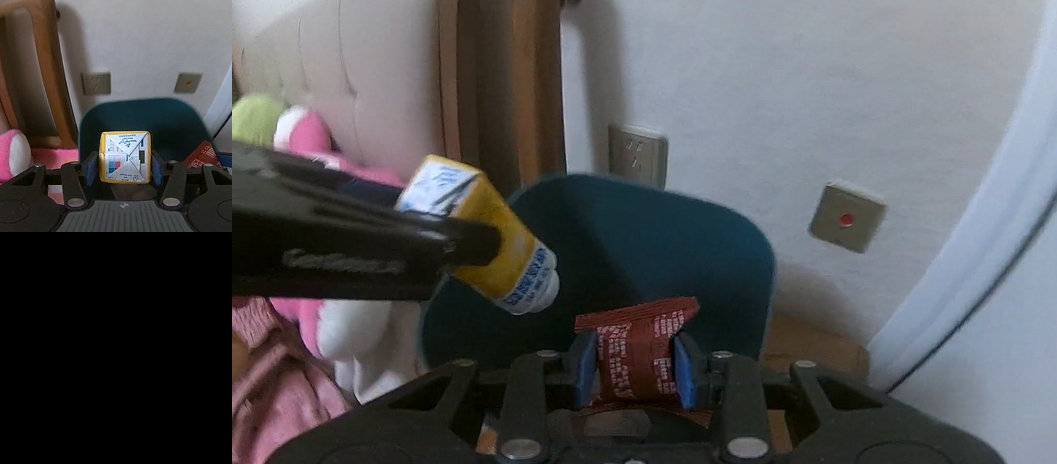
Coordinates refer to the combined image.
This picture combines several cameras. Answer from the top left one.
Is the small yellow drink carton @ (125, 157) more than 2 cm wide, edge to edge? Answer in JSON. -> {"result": true}
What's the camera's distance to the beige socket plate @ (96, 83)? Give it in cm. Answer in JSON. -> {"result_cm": 43.3}
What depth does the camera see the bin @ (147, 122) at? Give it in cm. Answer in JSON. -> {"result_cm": 32.9}
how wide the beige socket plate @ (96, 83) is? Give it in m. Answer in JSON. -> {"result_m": 0.079}
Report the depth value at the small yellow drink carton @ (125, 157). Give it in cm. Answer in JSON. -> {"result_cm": 12.1}
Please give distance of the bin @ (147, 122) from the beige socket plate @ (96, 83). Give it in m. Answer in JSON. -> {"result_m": 0.189}
